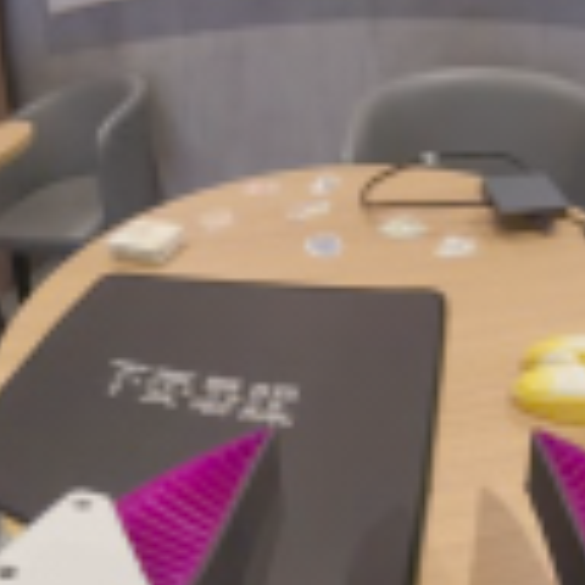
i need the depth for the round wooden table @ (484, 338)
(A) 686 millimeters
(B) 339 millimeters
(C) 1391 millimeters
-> B
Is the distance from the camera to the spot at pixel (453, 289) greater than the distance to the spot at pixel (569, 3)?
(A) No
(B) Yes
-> A
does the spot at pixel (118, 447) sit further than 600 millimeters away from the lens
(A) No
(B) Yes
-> A
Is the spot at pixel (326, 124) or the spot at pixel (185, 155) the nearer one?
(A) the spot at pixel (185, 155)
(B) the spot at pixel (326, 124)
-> B
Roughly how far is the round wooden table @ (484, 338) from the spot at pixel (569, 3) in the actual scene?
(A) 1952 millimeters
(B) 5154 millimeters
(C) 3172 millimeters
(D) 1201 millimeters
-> D
